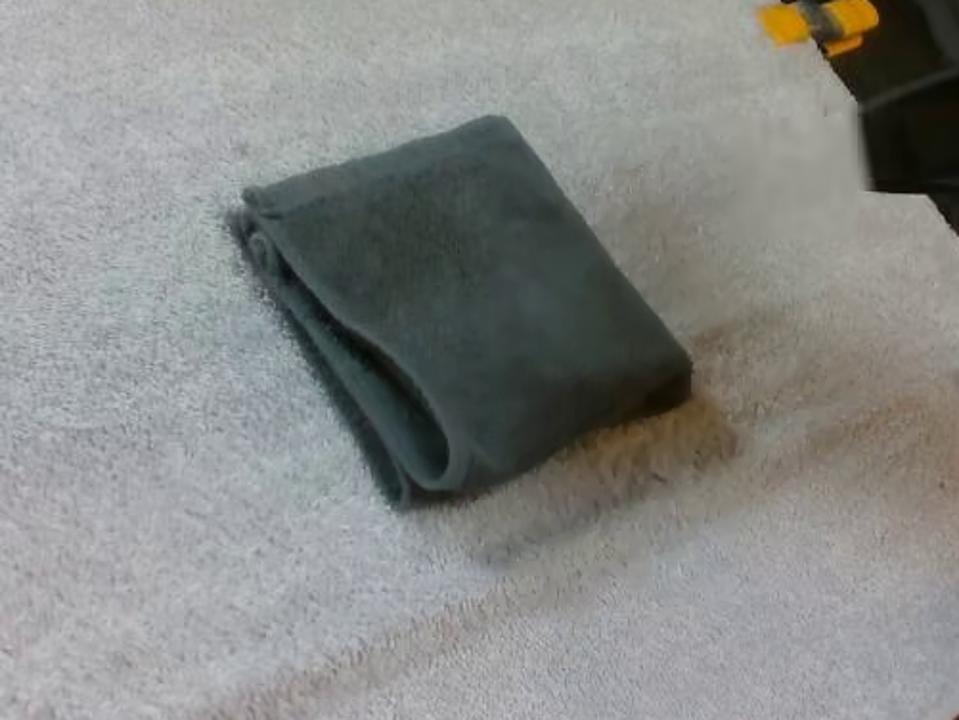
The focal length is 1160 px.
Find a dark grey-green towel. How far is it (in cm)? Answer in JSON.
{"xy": [469, 313], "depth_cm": 43.7}
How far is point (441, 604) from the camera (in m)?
0.379
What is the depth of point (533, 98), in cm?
52.8
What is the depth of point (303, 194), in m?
0.423
